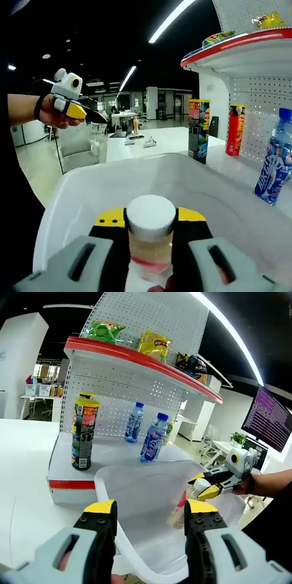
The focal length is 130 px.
farther-by the white shopping basket near (75, 195) vs the small bottle near (151, 214) - 15.2 centimeters.
shallower of pixel (151, 227) and pixel (255, 177) - Pixel (151, 227).
sensor-to-pixel (91, 160) distance - 150.5 centimeters.
range to pixel (58, 168) - 259.4 centimeters.
lens-to-pixel (183, 141) distance - 123.0 centimeters.
estimated depth of pixel (118, 202) - 31.2 centimeters.
straight-line distance pixel (151, 227) to the small bottle near (151, 214) - 1.1 centimeters.
pixel (210, 216) to the white shopping basket near (75, 195) dist - 28.9 centimeters.
